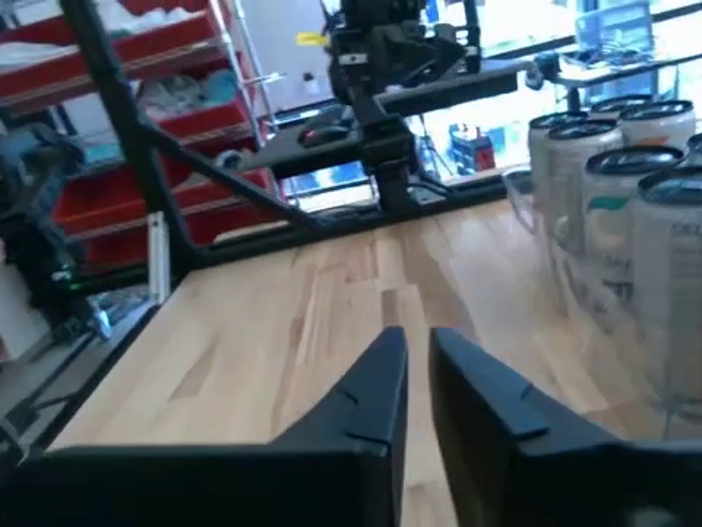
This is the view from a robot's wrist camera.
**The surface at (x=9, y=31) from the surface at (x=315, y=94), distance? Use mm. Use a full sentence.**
Taking depth into account, the surface at (x=9, y=31) and the surface at (x=315, y=94) are 1505 mm apart.

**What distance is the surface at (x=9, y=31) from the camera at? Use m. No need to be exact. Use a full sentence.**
Relative to the camera, the surface at (x=9, y=31) sits at a depth of 2.30 m.

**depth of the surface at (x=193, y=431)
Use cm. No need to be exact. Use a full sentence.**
The distance between the lens and the surface at (x=193, y=431) is 41 cm.

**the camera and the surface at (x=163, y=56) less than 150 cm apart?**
No

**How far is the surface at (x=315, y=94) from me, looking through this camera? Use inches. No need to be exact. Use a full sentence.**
Along the camera's viewing axis, the surface at (x=315, y=94) is 114 in out.

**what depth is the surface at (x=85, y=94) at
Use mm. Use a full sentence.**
From where the picture was taken, the surface at (x=85, y=94) is about 2385 mm away.

